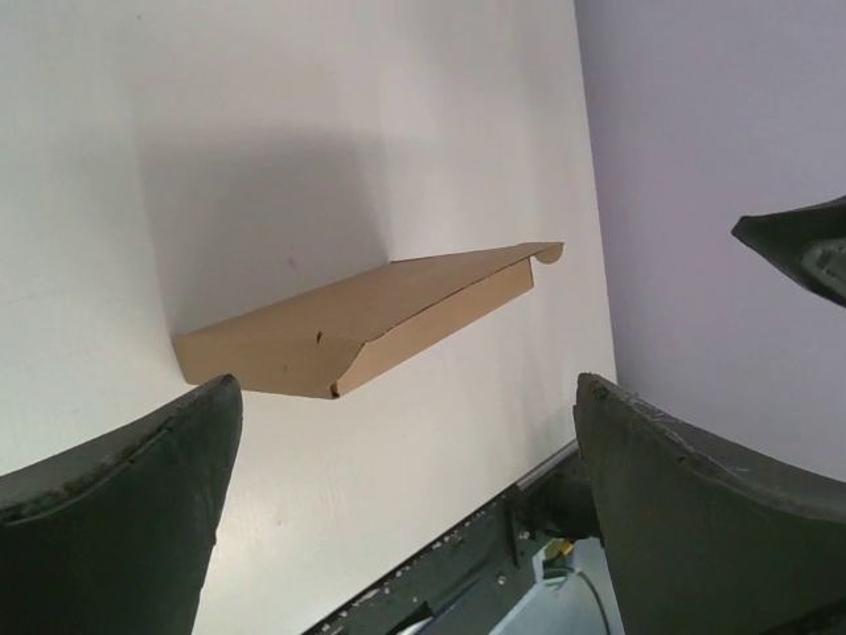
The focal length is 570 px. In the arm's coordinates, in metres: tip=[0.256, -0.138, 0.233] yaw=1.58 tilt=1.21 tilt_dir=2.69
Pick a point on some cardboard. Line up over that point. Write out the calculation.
Cardboard: pixel (317, 343)
Where the gripper would land: (83, 387)
Offset right in the image ≈ 0.051 m
Offset up in the image ≈ 0.020 m
Image right, in the arm's axes = (cos(yaw), sin(yaw)) = (cos(1.58), sin(1.58)) = (-0.009, 1.000)
Image up, in the arm's axes = (-sin(yaw), cos(yaw)) = (-1.000, -0.009)
Move = offset right * image right + offset up * image up = 0.051 * (-0.009, 1.000) + 0.020 * (-1.000, -0.009) = (-0.020, 0.051) m
Target = tip + move = (0.256, -0.138) + (-0.020, 0.051) = (0.236, -0.087) m
Distance to move = sqrt((-0.020)^2 + 0.051^2) = 0.055 m
Lined up before moving (within 0.02 m)? 0.055 >= 0.02, so no
